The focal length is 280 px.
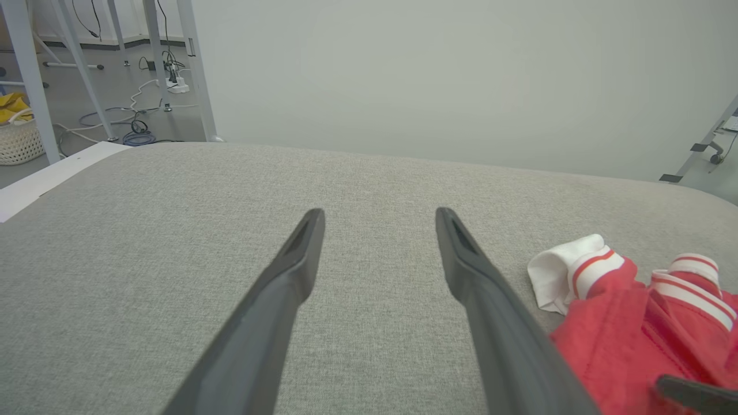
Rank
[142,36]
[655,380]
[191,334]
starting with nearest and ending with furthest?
[655,380], [191,334], [142,36]

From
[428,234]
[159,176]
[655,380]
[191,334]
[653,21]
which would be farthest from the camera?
[653,21]

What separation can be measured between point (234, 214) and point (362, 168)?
17.3cm

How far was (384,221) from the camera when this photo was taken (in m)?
0.289

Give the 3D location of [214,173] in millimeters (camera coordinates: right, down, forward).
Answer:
(-185, -31, 338)

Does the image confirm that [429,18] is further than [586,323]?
Yes

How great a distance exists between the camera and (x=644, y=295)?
15.3cm

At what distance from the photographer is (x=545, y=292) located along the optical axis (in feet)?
0.748

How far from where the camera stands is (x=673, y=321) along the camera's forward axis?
151 millimetres

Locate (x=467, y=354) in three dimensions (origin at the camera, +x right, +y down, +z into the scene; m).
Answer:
(0.068, 0.107, 0.190)

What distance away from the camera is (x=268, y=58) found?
565 mm

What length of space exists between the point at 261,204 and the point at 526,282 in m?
0.263

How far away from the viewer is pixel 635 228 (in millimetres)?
333

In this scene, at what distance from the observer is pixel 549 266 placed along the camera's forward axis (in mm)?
226

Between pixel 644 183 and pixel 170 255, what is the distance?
0.717 metres

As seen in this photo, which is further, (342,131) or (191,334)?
(342,131)

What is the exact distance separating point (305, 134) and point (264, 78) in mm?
144

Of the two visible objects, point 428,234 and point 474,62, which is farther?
point 474,62

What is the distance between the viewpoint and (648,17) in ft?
1.636

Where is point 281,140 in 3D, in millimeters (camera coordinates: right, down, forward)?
(-208, -139, 672)

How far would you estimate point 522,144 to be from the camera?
0.664 meters

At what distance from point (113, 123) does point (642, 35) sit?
1.785 m

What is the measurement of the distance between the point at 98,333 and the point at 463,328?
0.247 meters
